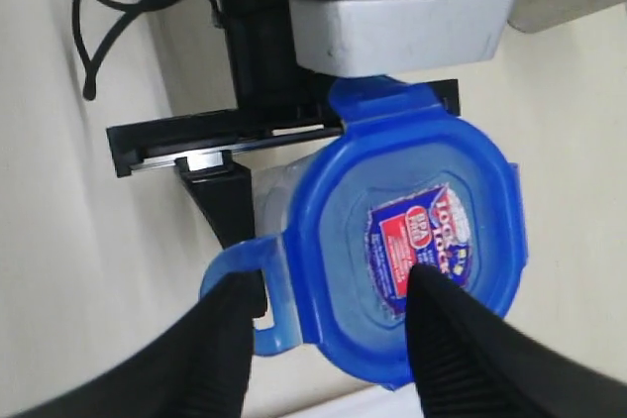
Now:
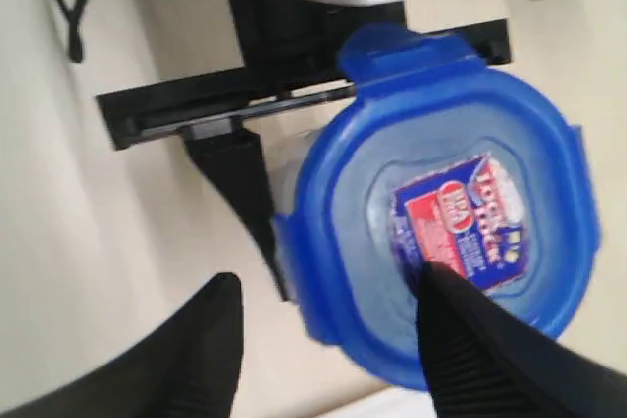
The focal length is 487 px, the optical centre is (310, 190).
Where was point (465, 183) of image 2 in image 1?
[426, 208]
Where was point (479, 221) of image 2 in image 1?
[436, 239]
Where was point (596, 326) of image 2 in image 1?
[596, 345]
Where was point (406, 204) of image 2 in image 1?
[380, 223]
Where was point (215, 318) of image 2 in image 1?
on the gripper
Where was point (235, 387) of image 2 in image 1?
on the gripper
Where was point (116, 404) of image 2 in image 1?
on the gripper
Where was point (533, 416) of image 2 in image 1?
on the gripper
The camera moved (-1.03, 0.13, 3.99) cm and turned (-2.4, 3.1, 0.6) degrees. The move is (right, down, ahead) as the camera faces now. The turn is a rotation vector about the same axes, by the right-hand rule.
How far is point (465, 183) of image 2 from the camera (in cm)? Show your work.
Match in image 1: (426, 208)
Lens distortion: small
Without the rotation = (426, 208) rotated by (2.4, -3.1, -0.6) degrees = (398, 186)
Shift in x = 398 − 465 = -67 px
Pixels from centre = 398 − 310 = 88 px
Depth = (focal length × move right − pixels from centre × move ahead) ÷ shift = (487 × (-1.03) − 88 × 3.99) ÷ (-67) = (-501.61 − 351.12) ÷ (-67) = -852.73 ÷ (-67) = 12.7 cm
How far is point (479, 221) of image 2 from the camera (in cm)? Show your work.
Match in image 1: (436, 239)
Lens distortion: small
Without the rotation = (436, 239) rotated by (2.4, -3.1, -0.6) degrees = (408, 217)
Shift in x = 408 − 479 = -71 px
Pixels from centre = 408 − 310 = 98 px
Depth = (focal length × move right − pixels from centre × move ahead) ÷ shift = (487 × (-1.03) − 98 × 3.99) ÷ (-71) = (-501.61 − 391.02) ÷ (-71) = -892.63 ÷ (-71) = 12.6 cm
